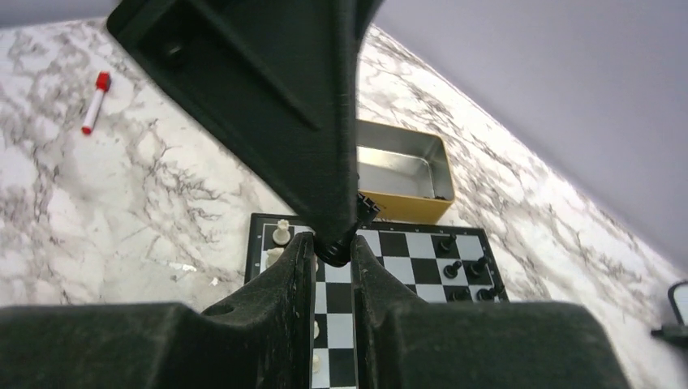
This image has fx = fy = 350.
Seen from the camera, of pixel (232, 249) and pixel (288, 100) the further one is pixel (232, 249).
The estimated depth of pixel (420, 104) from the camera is 0.602 m.
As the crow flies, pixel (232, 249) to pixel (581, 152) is 0.542 m.
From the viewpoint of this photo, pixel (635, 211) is 0.531 m away.
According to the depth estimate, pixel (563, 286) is 0.437 m from the camera.
